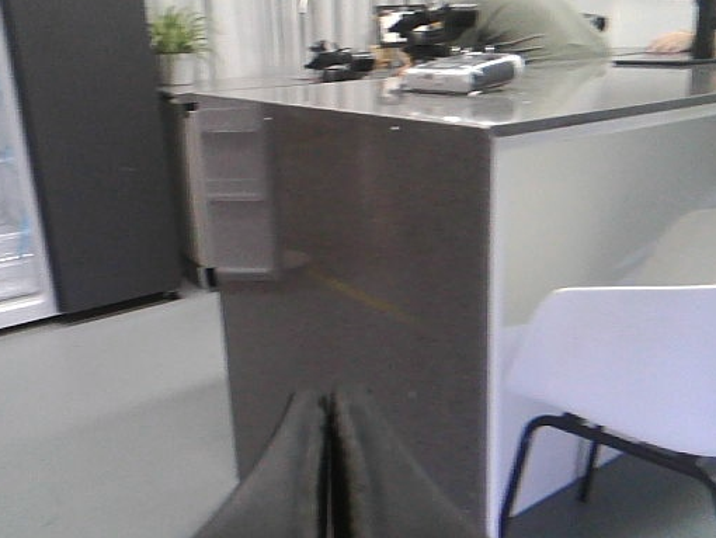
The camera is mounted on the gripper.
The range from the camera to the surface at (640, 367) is 96 cm.
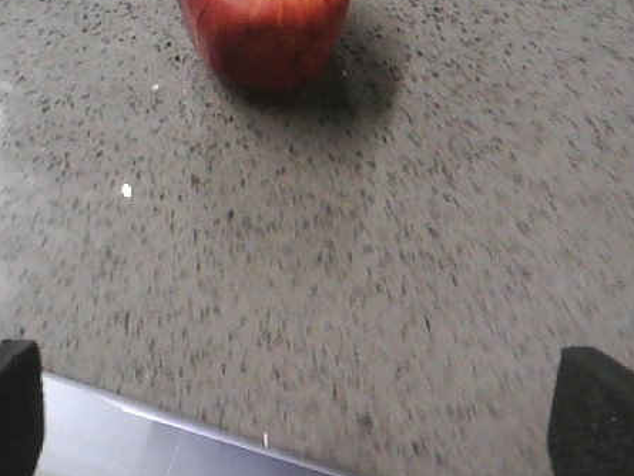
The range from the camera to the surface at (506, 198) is 28 cm.
